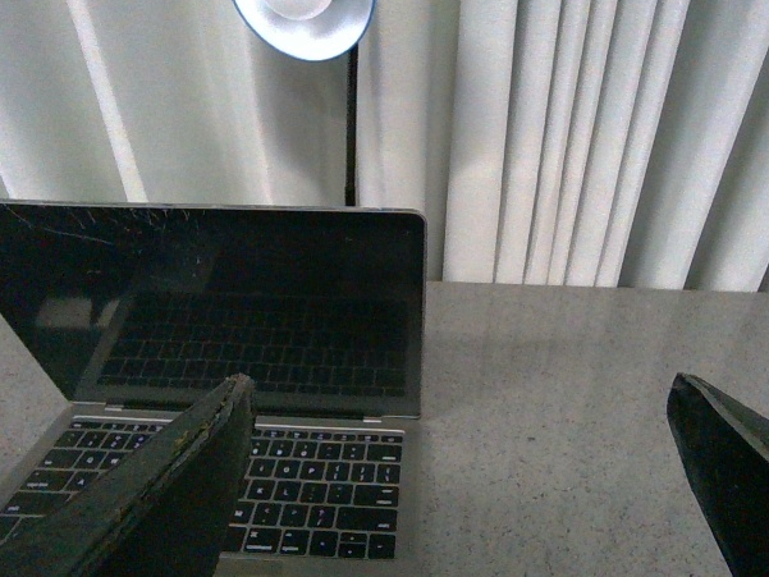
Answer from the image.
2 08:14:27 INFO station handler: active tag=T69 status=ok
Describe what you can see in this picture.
An open laptop with a dark screen sits on a speckled grey surface, with its keyboard facing the camera. Behind it are pale curtains and part of a white, blue-edged round object with a dark pole below it. Two dark gripper fingers reach in from the lower left and right edges.
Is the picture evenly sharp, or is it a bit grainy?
It looks a bit grainy, though the main shapes are still clear.
sideways move needed to align with the blue-rimmed shade at [311, 40]? [meters]
left: 0.087
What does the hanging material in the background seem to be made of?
Pale fabric
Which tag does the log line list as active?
T69
How far forward until the jaws are level with the blue-rimmed shade at [311, 40]? [meters] Number only.
0.361
